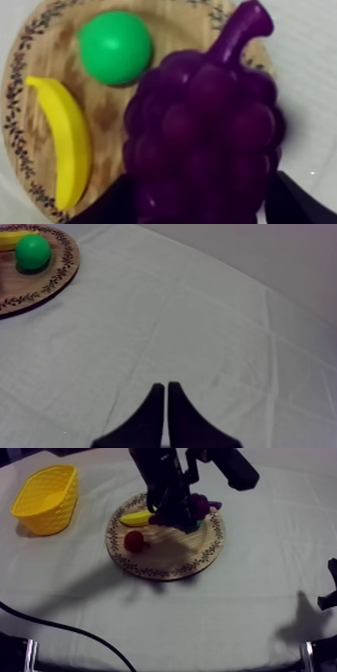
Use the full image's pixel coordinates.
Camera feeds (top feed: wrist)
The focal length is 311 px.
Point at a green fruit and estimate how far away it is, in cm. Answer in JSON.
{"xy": [115, 46], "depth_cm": 26.2}
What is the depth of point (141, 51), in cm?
27.4
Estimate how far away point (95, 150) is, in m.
0.333
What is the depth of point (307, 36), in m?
0.289
